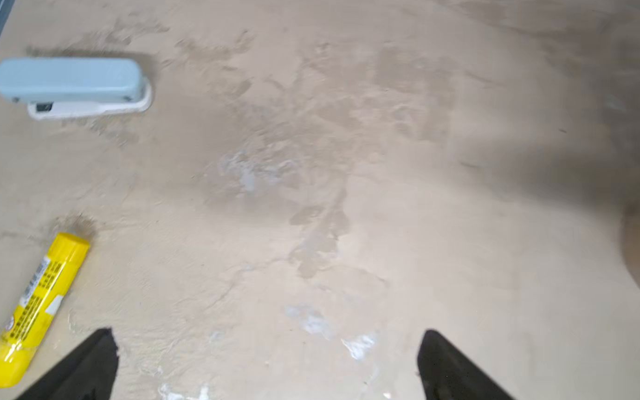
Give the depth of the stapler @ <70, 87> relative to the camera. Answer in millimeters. roughly 207 millimetres
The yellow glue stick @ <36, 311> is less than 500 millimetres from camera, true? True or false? true
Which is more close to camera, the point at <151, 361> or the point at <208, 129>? the point at <151, 361>
